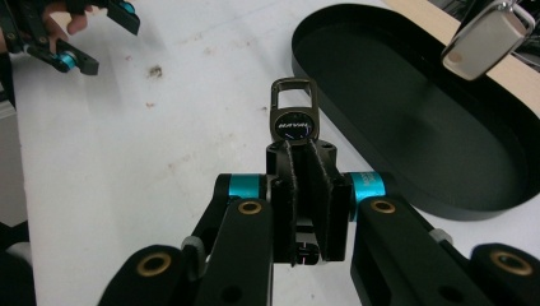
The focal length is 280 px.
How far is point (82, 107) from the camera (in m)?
0.329
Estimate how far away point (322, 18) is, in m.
0.364
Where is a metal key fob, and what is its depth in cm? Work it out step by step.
Position in the image: (497, 29)
Edge pixels: (471, 22), (502, 57)
Apparent size = √((502 - 471)² + (57 - 22)²) = 47 px
True size ≈ 3.8 cm
Depth = focal length × true size / apparent size = 280 × 3.8 / 47 = 22.6 cm
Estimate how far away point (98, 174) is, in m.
0.281
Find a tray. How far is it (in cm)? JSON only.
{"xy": [441, 130], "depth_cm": 28.6}
